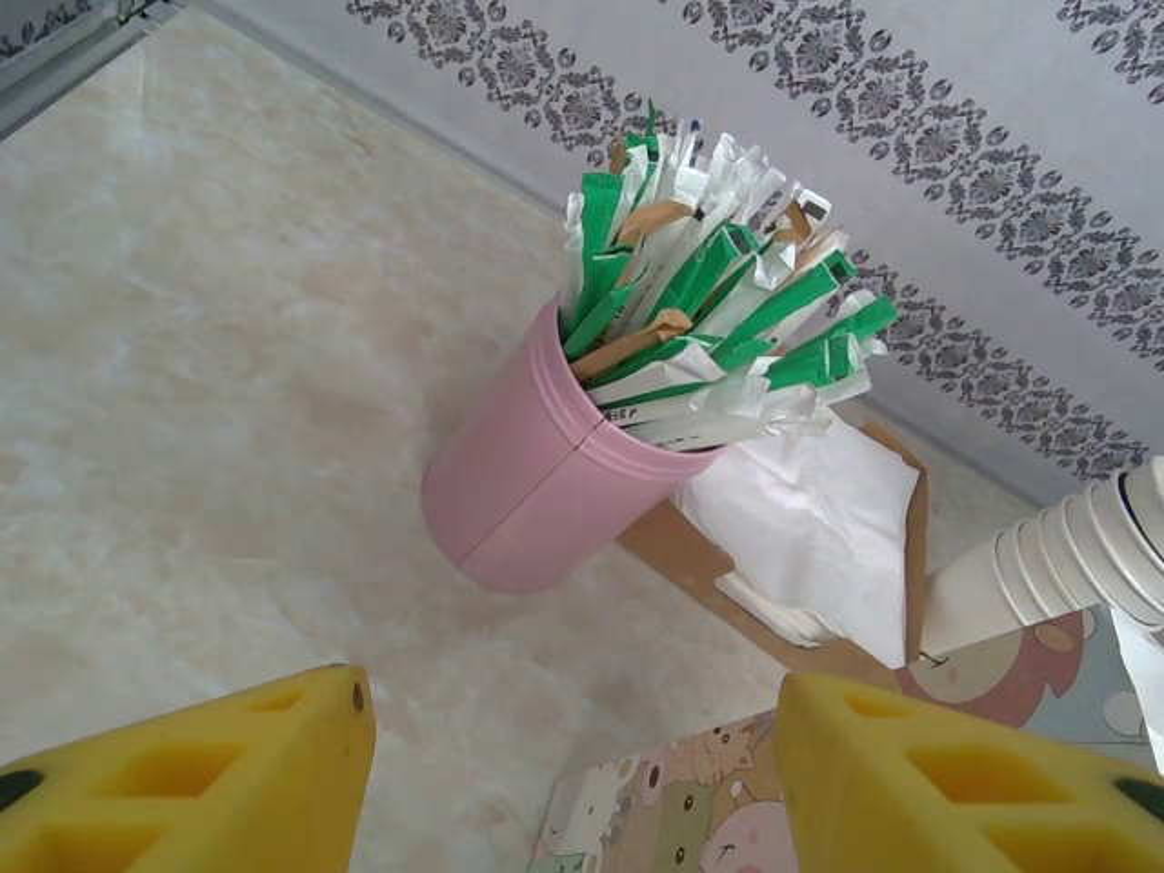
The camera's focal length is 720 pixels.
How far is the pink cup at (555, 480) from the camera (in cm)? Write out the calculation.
True size ≈ 9.1 cm
Endpoints: (477, 407), (616, 536)
Apparent size = sqrt((616 - 477)^2 + (536 - 407)^2) = 190 px
Depth = focal length * true size / apparent size = 720 * 9.1 / 190 = 34.5 cm
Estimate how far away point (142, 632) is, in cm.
30.1
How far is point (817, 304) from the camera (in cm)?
28.8
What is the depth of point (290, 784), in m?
0.069
